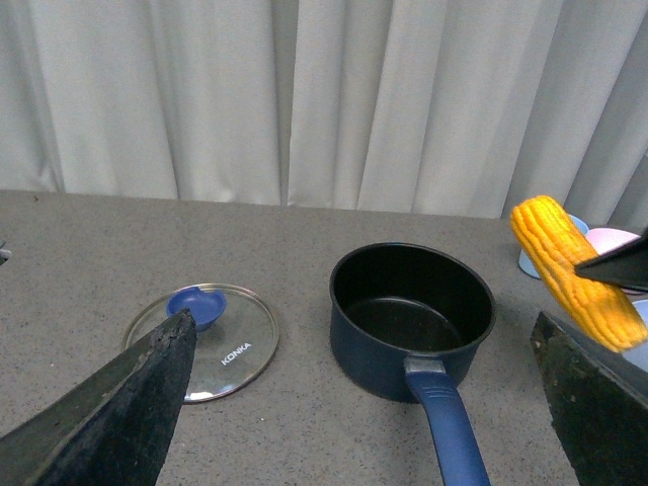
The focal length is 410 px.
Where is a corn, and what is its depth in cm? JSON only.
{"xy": [545, 230], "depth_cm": 33.7}
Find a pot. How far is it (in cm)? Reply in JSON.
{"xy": [412, 316], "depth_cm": 50.2}
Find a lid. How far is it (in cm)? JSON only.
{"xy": [235, 348], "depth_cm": 44.8}
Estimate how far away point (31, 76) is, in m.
0.627
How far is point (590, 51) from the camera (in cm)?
59.3
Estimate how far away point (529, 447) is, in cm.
37.3
